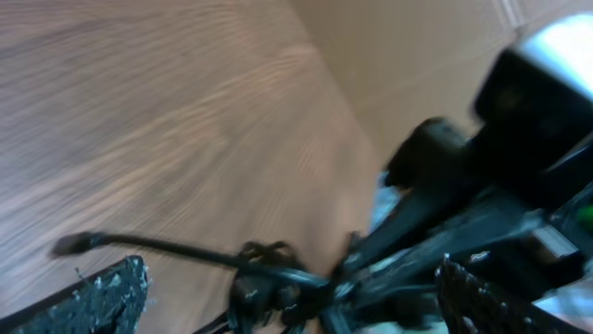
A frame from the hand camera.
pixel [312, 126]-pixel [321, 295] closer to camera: Pixel [321, 295]
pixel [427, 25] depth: 74 cm
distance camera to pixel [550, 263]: 14 cm
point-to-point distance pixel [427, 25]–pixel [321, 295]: 80 cm
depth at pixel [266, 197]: 44 cm
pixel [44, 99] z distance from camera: 25 cm
